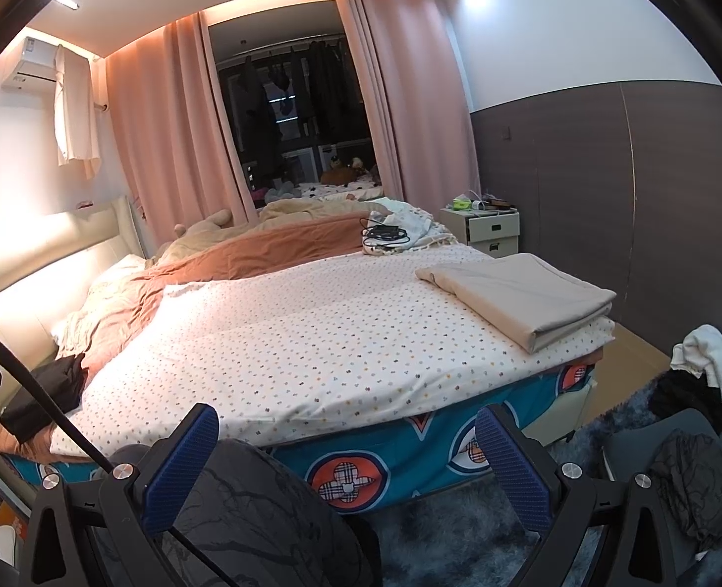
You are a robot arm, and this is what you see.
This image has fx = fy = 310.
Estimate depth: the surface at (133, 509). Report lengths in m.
Approx. 0.04m.
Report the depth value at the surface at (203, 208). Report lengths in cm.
Approx. 176cm.
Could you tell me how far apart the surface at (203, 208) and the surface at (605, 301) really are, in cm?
Approx. 206cm.
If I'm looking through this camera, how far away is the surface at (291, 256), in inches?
Approx. 49in.
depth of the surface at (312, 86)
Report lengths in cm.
Approx. 202cm.
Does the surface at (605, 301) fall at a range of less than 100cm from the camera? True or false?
True.
